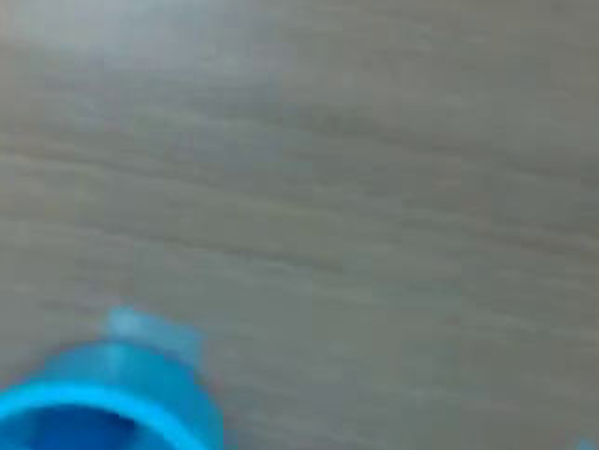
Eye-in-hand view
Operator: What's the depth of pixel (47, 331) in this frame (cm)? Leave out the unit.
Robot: 38.4
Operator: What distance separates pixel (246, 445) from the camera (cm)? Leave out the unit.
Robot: 39.3
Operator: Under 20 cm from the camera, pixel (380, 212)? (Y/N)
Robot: N.
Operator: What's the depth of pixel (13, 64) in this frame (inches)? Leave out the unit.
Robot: 14.4
